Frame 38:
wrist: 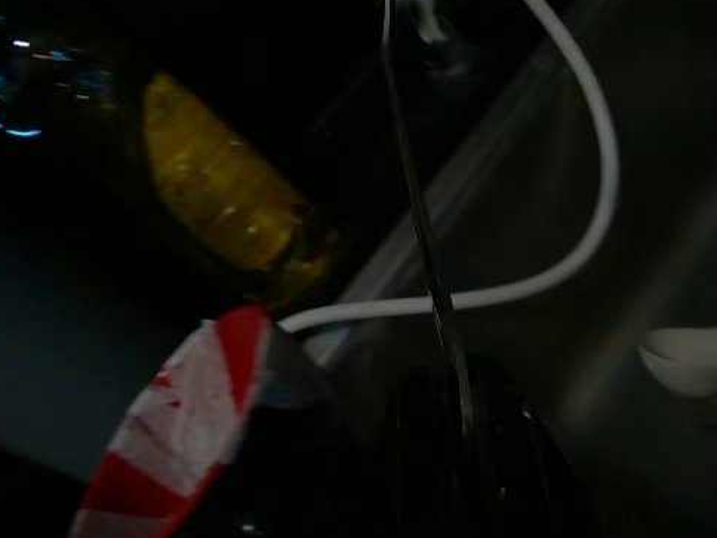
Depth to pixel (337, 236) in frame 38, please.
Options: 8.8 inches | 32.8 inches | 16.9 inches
16.9 inches
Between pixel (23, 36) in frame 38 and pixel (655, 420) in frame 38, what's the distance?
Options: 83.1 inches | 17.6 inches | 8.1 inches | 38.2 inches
17.6 inches
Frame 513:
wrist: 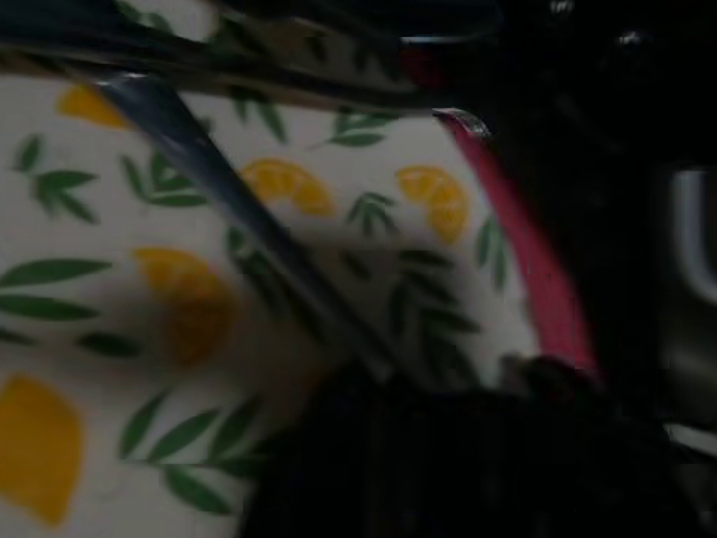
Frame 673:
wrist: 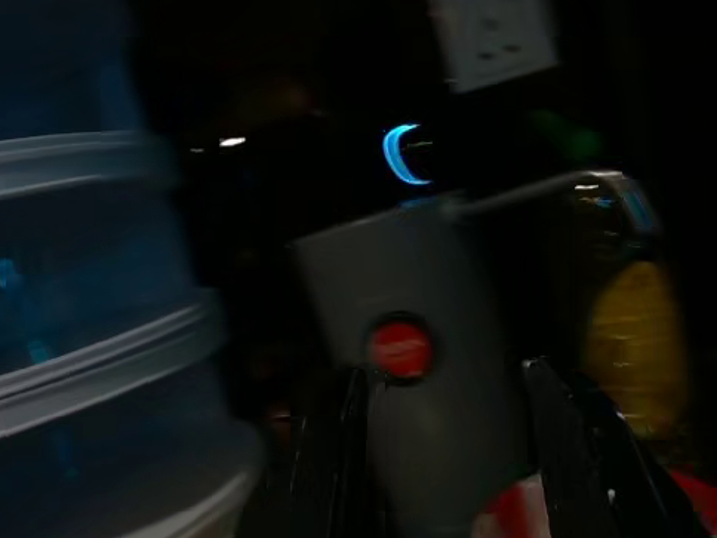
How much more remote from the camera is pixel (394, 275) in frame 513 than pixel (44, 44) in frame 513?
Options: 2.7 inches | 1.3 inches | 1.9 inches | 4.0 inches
1.3 inches
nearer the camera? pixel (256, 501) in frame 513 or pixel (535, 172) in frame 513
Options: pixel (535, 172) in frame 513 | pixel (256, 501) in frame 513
pixel (256, 501) in frame 513
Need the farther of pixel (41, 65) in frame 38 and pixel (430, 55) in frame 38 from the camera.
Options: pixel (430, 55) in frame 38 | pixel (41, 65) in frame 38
pixel (430, 55) in frame 38
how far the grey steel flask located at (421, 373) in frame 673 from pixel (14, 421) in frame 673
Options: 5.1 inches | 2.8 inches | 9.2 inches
9.2 inches
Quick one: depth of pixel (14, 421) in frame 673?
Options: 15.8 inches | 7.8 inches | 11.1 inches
11.1 inches
